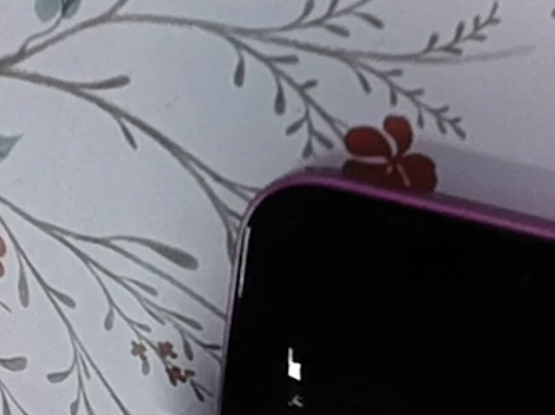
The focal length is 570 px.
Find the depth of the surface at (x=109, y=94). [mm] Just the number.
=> 98
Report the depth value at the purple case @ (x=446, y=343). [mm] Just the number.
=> 82
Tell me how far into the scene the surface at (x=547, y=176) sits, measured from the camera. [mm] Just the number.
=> 81
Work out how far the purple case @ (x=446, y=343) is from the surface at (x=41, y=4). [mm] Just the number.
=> 93
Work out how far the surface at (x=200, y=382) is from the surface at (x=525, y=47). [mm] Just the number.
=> 84
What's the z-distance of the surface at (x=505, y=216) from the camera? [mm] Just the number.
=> 79
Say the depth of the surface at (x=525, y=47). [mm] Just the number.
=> 77
